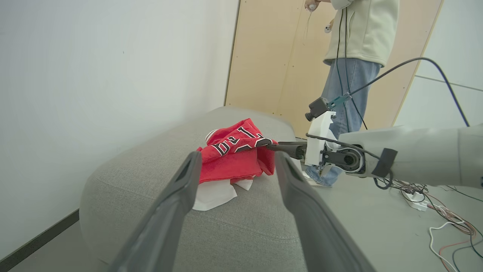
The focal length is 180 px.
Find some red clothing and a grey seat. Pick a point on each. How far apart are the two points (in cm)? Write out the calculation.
Red clothing: at (237, 159), depth: about 40.3 cm
Grey seat: at (240, 236), depth: about 38.1 cm
Difference in the image plane: about 15.9 cm
Depth difference = 40.3 - 38.1 = 2.2 cm
Straight-line distance = sqrt(difference in the image plane^2 + depth difference^2) = sqrt(15.9^2 + 2.2^2) = 16.1 cm
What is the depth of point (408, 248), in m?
0.883
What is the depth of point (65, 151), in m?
0.607
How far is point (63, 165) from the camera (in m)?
0.610
